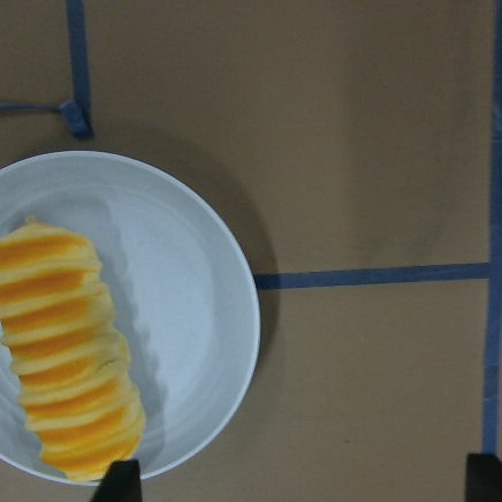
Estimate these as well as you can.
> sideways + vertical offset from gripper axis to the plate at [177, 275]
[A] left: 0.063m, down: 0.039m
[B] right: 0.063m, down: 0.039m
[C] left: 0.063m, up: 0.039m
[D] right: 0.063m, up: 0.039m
[C] left: 0.063m, up: 0.039m
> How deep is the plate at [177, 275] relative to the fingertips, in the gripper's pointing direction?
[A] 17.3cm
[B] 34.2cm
[A] 17.3cm
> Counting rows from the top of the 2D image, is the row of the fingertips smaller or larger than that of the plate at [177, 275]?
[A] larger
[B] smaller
[A] larger
